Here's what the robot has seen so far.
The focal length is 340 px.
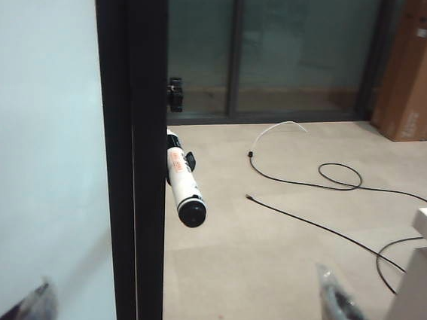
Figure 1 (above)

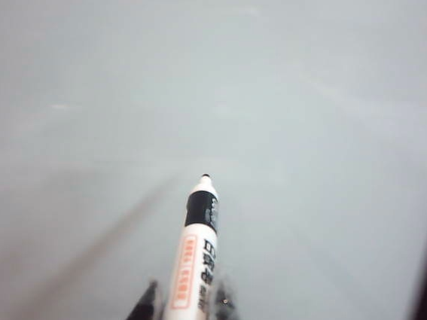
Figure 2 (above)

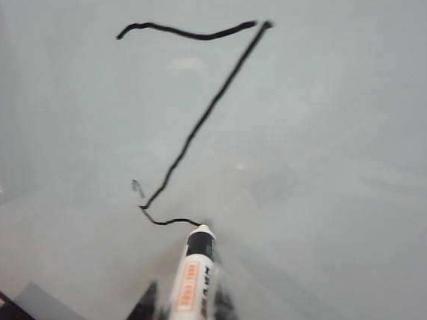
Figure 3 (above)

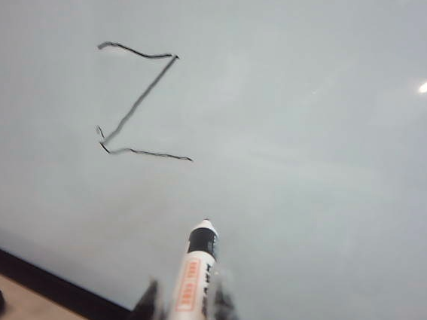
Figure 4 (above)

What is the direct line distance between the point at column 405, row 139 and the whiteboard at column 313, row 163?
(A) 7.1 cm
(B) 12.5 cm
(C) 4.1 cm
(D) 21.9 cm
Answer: (A)
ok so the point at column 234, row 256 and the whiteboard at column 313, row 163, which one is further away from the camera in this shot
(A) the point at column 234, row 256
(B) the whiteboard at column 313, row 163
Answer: (A)
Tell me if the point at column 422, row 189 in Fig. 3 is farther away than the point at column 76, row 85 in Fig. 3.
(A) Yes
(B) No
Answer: (B)
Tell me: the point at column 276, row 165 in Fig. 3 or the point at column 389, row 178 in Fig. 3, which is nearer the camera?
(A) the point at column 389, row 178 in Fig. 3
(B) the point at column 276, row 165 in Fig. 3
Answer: (A)
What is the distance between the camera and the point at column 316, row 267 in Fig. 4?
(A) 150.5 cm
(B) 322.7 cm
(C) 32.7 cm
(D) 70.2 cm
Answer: (C)
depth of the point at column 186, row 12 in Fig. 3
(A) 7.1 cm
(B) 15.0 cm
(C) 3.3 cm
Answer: (B)
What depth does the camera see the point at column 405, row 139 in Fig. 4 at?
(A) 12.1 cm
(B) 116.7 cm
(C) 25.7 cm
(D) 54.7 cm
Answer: (C)
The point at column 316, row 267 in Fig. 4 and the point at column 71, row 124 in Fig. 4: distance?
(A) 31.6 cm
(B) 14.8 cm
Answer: (A)
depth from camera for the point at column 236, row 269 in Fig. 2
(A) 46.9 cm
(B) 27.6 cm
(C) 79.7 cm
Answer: (B)
